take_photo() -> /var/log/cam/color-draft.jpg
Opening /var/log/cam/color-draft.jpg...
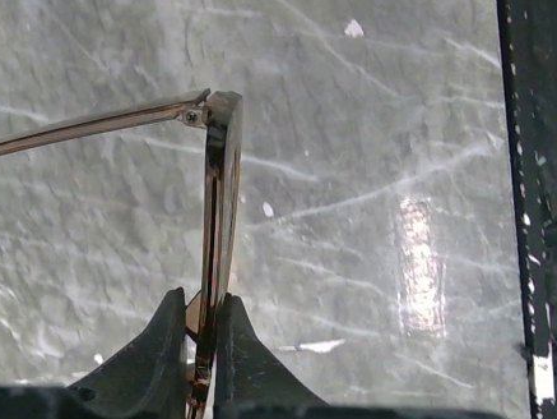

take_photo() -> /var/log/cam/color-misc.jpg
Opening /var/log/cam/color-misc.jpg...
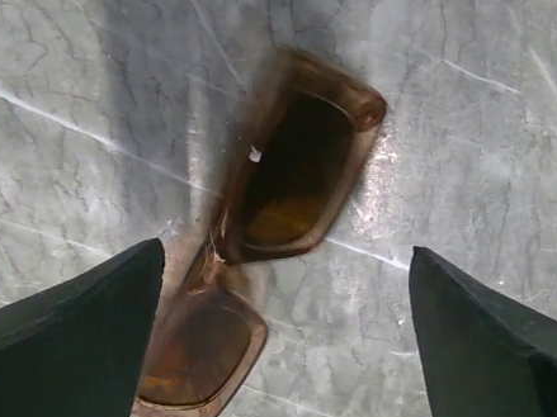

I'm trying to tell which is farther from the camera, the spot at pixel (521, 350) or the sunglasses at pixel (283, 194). The sunglasses at pixel (283, 194) is further away.
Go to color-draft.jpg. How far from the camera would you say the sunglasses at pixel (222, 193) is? It's 14.0 centimetres away.
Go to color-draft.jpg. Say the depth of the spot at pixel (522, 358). Close to 29.7 centimetres.
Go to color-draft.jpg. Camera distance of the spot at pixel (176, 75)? It's about 28.1 centimetres away.
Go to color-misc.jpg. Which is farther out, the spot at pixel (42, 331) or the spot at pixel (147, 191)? That's the spot at pixel (147, 191).
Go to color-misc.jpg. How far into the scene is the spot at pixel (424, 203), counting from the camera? That's 18.5 centimetres.
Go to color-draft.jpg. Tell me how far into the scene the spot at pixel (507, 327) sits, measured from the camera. Roughly 29.4 centimetres.
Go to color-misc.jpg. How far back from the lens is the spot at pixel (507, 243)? 19.4 centimetres or so.
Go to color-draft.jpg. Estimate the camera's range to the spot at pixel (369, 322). Close to 29.5 centimetres.
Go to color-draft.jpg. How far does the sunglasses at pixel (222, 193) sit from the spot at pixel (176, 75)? Around 16.3 centimetres, point to point.
